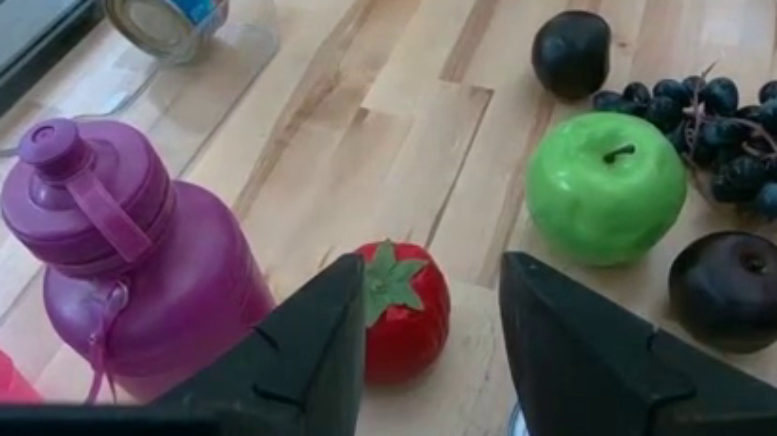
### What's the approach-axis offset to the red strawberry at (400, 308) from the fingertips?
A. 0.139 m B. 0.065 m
A

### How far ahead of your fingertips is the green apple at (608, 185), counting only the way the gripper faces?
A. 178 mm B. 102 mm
A

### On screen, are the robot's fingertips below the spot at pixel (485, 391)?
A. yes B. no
B

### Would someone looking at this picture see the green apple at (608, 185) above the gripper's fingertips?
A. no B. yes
B

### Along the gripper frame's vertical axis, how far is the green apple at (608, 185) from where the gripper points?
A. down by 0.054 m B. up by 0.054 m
A

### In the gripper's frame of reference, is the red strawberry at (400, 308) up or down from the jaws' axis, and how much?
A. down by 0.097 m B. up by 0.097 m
A

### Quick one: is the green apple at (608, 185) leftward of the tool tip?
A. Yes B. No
B

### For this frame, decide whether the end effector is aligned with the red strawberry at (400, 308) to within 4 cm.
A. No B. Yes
A

